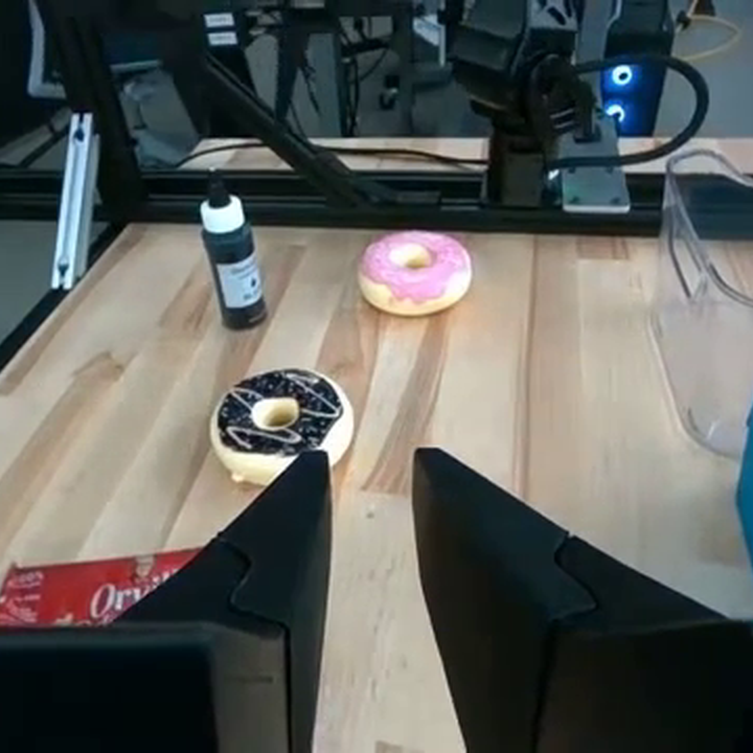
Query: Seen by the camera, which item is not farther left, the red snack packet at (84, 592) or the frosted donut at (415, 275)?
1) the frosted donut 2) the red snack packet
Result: 1
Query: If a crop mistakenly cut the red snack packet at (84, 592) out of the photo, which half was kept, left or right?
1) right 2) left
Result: 1
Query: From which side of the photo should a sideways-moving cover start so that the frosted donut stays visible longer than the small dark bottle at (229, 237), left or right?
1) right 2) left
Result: 2
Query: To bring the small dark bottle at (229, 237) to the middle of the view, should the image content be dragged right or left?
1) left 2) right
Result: 2
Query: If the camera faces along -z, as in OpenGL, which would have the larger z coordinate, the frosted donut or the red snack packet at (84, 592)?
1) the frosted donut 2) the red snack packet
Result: 2
